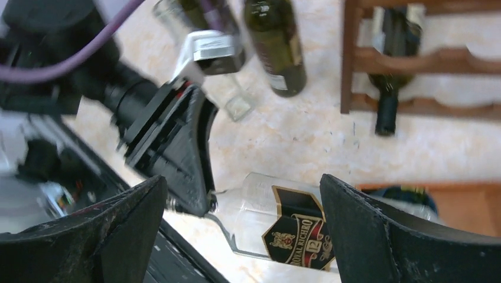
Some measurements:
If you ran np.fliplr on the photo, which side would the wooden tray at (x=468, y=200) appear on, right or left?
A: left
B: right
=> A
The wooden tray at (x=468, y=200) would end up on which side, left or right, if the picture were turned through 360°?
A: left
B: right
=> B
